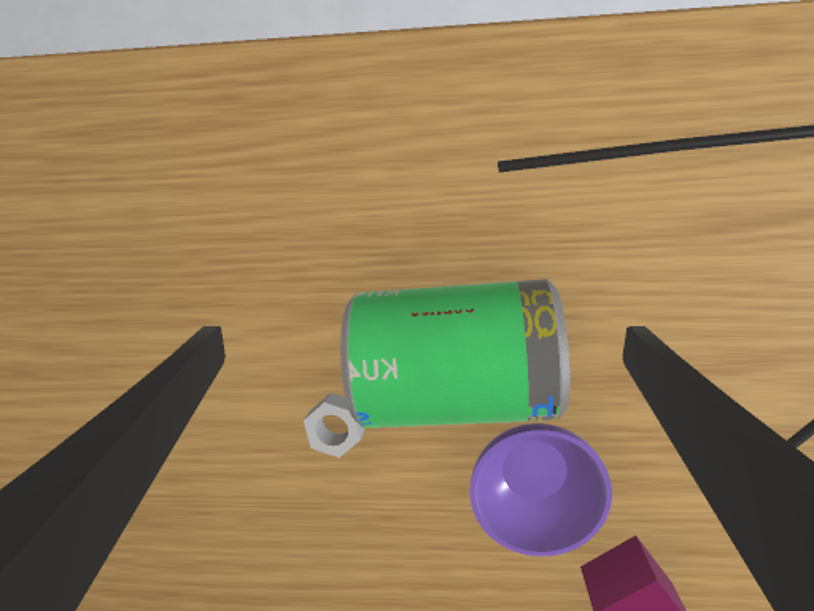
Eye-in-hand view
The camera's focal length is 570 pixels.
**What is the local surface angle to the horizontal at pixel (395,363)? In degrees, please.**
about 13°

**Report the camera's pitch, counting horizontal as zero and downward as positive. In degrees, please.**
about 76°

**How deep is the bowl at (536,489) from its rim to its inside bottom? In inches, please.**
about 1.1 inches

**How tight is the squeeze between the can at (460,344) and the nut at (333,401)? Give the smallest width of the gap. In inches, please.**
about 0.6 inches

